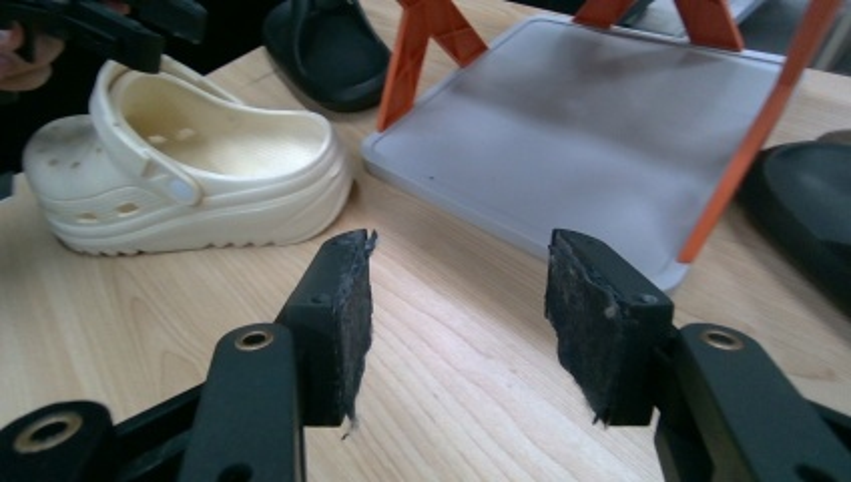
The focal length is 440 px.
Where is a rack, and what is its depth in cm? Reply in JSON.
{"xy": [603, 129], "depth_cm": 31.2}
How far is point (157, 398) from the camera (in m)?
0.24
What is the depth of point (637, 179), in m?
0.28
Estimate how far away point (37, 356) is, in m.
0.28
